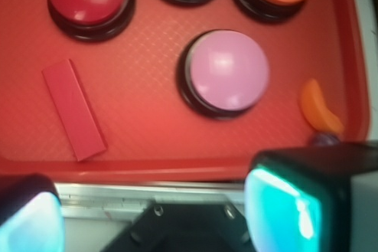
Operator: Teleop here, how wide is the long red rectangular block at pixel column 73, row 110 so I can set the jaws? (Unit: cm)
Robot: 3.1 centimetres.
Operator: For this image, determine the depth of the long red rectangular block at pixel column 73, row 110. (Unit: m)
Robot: 0.242 metres.
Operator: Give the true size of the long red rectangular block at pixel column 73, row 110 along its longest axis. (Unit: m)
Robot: 0.096 metres.
